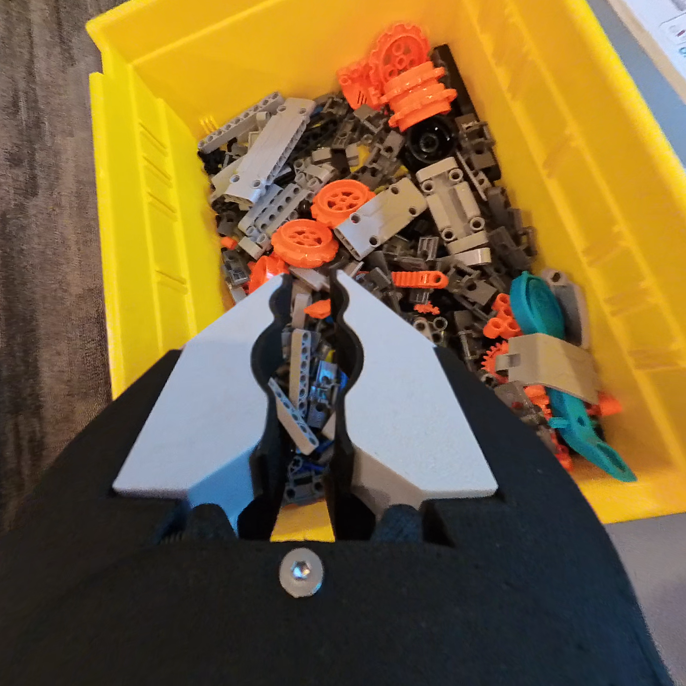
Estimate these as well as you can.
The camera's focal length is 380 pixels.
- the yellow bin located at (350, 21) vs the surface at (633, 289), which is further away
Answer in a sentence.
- Of the pair the yellow bin located at (350, 21) and the surface at (633, 289), the one farther out is the yellow bin located at (350, 21).
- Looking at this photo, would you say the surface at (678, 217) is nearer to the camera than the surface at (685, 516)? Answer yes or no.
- yes
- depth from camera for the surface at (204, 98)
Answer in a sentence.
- Relative to the camera, the surface at (204, 98) sits at a depth of 0.233 meters.
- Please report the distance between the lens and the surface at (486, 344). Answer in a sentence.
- The estimated depth of the surface at (486, 344) from the camera is 0.209 meters.
